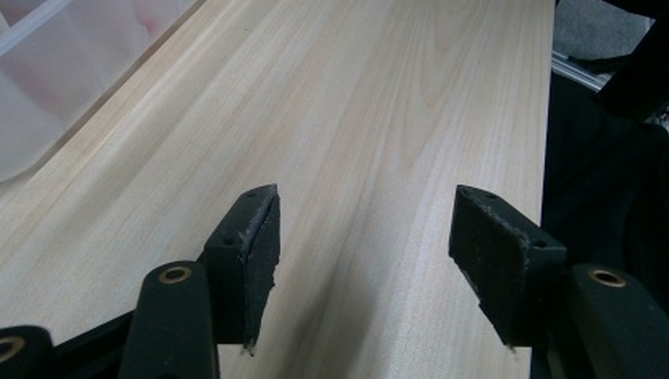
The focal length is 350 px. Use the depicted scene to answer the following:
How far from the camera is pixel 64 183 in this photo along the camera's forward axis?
127 millimetres

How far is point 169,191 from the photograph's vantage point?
0.134 metres

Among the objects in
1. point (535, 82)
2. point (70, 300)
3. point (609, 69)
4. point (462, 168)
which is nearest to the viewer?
point (70, 300)

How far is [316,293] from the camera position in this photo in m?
0.129

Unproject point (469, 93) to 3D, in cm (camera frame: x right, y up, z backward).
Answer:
(7.4, 5.3, -18.8)

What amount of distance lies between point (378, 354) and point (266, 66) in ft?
0.449

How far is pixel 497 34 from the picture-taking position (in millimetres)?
215

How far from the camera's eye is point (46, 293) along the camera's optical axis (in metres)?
0.112

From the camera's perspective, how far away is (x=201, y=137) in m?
0.146

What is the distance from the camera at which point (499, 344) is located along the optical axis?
0.134 m

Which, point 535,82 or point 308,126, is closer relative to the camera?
point 308,126

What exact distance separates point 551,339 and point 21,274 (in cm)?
15.3

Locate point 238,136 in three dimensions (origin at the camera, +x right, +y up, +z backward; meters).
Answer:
(-0.042, 0.023, -0.149)

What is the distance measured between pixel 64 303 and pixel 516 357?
6.43 inches

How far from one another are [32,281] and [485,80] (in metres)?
0.222

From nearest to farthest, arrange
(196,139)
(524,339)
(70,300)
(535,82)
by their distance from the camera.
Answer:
(524,339), (70,300), (196,139), (535,82)

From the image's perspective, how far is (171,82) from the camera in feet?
0.505

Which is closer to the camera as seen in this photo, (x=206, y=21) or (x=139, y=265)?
(x=139, y=265)

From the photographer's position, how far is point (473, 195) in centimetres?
9.2

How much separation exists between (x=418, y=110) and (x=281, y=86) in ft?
0.228

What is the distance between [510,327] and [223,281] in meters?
0.060

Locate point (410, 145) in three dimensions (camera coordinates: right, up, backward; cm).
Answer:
(3.6, 2.1, -16.6)
